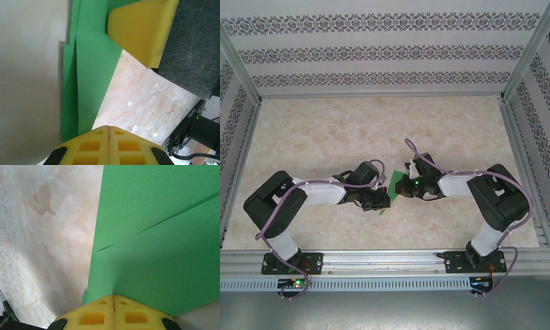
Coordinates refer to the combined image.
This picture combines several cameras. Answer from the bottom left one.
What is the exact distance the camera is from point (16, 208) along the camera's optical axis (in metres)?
0.199

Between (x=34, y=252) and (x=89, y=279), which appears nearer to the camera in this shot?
(x=89, y=279)

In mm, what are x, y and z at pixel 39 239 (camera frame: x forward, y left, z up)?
(164, 78, 8)

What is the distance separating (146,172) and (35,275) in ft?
0.631

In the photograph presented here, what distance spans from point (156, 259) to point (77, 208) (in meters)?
0.065

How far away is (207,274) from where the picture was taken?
54mm

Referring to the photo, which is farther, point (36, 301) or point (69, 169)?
point (36, 301)

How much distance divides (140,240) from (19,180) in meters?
0.171

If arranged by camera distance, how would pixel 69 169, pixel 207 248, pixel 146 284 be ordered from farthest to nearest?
1. pixel 69 169
2. pixel 146 284
3. pixel 207 248

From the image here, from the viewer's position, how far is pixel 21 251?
22.5 cm

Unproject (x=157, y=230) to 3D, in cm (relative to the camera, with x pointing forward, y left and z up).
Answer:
(6.4, -2.1, 0.8)

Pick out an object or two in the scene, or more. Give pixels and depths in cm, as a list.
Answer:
- green layers (162, 229): 6.3 cm

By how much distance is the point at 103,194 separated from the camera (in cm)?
8.2

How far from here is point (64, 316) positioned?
0.067 metres

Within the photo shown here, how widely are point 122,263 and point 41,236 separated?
0.111 metres

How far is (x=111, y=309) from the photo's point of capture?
0.072m

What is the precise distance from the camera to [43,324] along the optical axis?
221 millimetres

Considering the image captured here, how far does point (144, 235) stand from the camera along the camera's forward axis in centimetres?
6.9
